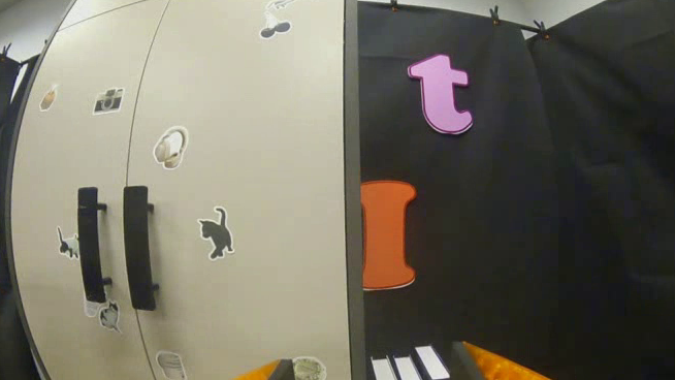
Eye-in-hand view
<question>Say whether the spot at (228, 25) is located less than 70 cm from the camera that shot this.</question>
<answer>yes</answer>
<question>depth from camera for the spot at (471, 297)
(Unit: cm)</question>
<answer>83.2</answer>
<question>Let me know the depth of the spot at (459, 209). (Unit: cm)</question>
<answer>87.3</answer>
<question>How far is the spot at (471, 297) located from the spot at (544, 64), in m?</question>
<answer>0.938</answer>
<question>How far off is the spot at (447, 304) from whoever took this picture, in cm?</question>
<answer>83.5</answer>
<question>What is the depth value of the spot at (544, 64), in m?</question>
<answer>0.929</answer>
